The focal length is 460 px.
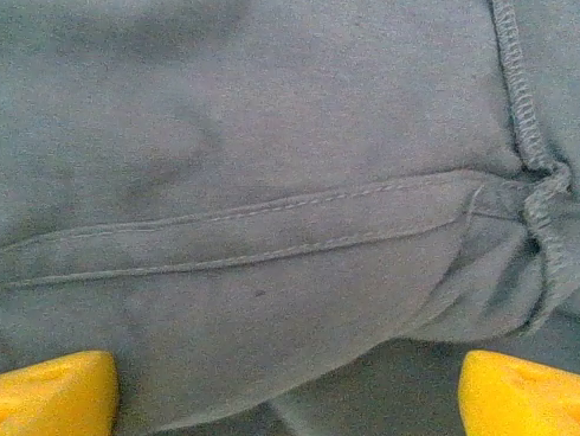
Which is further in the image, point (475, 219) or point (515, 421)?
point (475, 219)

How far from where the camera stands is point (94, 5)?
101 mm

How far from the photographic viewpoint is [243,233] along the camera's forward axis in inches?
4.09

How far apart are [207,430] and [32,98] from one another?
8.6cm

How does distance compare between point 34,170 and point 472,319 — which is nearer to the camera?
point 34,170

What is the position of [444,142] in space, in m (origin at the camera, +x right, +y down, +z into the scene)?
(0.039, -0.019, 0.117)

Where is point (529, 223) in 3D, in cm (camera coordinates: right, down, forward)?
(6.1, 0.1, 11.8)

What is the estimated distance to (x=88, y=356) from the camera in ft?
0.286

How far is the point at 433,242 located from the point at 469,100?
4.0 cm

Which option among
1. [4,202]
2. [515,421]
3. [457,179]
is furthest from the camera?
[457,179]

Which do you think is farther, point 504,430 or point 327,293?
point 327,293

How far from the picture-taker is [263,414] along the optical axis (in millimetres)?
117

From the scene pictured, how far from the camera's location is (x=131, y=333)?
9.8 cm

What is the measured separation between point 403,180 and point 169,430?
81mm

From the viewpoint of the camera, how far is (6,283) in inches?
3.81

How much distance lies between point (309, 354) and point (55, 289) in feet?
0.187

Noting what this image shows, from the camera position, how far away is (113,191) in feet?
0.326

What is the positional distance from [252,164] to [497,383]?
0.216ft

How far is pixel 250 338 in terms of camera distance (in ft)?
0.335

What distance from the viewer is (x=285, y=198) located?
0.107 m

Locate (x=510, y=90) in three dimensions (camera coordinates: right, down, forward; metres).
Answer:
(0.059, -0.034, 0.123)

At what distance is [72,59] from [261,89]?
0.142 ft

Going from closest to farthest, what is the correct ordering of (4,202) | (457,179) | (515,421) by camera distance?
(515,421)
(4,202)
(457,179)
